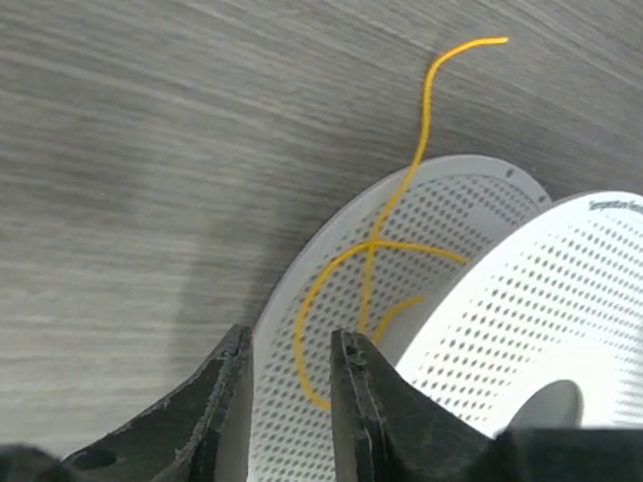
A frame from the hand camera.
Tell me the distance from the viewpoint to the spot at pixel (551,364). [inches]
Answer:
8.5in
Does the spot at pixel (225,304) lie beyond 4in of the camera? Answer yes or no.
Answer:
yes
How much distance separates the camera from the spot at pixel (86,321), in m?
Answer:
0.186m
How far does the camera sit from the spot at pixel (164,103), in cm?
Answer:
17.9cm
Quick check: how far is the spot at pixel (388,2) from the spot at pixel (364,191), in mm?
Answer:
66mm
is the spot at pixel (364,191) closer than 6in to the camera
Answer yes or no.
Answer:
no
